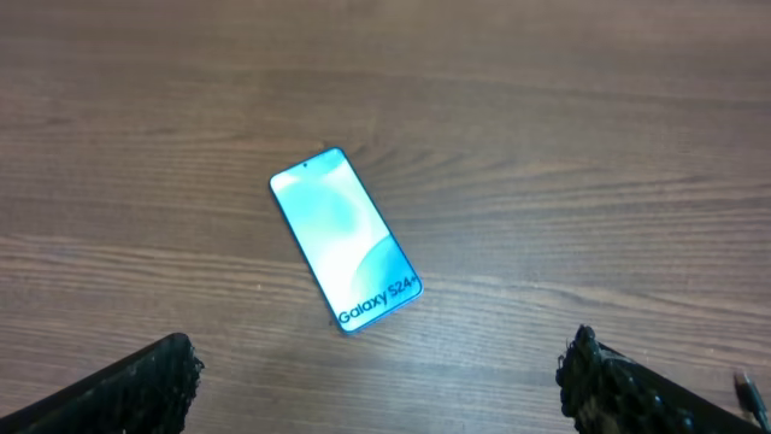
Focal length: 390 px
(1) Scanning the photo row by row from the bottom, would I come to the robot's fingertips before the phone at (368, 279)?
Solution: yes
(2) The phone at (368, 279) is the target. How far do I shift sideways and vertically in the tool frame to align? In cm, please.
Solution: 1.5 cm left / 11.4 cm down
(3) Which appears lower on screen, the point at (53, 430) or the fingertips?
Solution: the point at (53, 430)
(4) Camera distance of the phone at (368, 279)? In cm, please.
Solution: 32.1 cm
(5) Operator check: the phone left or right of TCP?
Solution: left
